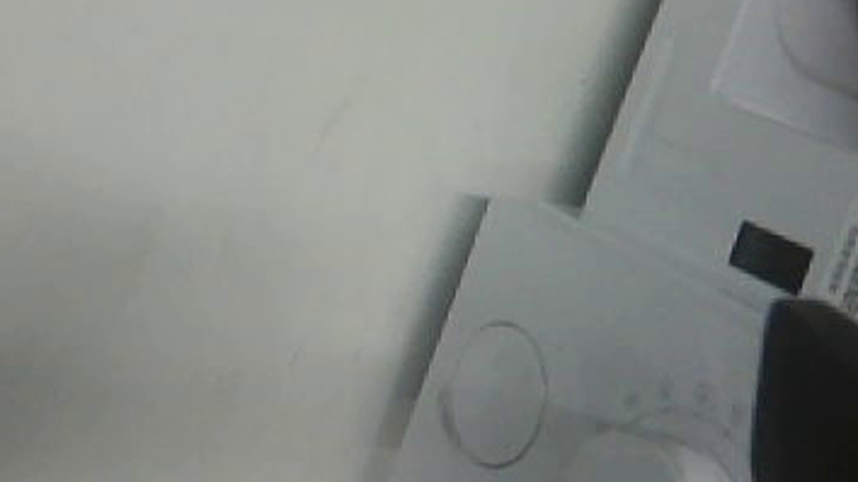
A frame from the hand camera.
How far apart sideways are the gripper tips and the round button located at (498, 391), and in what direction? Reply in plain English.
The left-right offset of the round button located at (498, 391) with respect to the end effector is 4.4 centimeters to the right.

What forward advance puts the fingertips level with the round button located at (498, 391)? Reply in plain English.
The remaining forward travel before the fingers are even with the round button located at (498, 391) is 16.7 centimeters.

